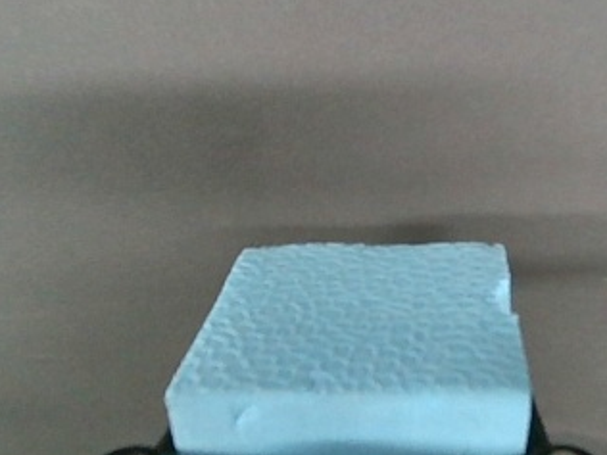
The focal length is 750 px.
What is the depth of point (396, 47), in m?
0.200
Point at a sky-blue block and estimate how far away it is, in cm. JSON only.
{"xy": [350, 396], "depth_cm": 11.5}
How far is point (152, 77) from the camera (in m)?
0.206
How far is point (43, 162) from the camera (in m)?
0.214
